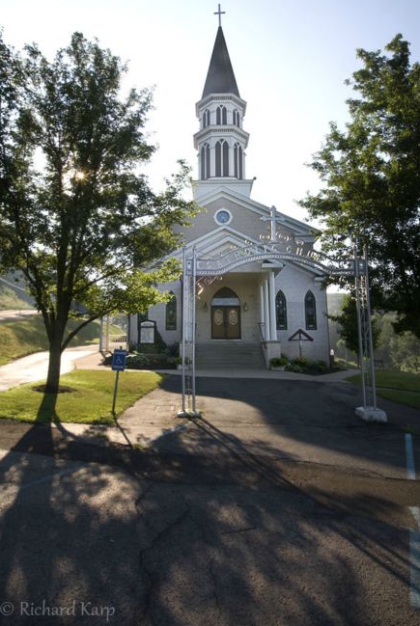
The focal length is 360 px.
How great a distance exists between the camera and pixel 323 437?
8.28 m

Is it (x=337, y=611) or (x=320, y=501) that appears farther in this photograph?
(x=320, y=501)

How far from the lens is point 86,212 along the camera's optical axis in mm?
9683

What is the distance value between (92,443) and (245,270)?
16138mm

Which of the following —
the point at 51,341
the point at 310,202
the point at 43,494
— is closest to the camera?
the point at 43,494

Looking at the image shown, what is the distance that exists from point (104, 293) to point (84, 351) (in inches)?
705

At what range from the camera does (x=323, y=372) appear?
68.9ft

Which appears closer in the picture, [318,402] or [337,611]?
[337,611]

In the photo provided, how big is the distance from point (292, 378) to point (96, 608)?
15.3m

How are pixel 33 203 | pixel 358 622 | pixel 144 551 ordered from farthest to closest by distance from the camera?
pixel 33 203 → pixel 144 551 → pixel 358 622

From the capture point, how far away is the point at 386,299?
1255cm

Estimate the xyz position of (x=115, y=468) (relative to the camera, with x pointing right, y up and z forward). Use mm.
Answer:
(-1550, -2531, 5944)

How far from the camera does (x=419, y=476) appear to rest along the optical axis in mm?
6180

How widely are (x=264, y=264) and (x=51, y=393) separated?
13.9 meters

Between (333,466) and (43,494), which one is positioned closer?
(43,494)

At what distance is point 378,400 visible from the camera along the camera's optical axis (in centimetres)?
1303

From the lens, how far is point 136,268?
11.8 metres

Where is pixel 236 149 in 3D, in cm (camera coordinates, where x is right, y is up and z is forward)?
(227, 1441, 3131)

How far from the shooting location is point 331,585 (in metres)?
3.31

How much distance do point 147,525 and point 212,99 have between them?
3437 centimetres

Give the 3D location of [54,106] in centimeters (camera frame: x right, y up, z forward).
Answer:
(-442, 588, 997)

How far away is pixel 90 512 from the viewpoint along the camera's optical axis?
4.43 meters

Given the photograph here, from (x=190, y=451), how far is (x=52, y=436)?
114 inches
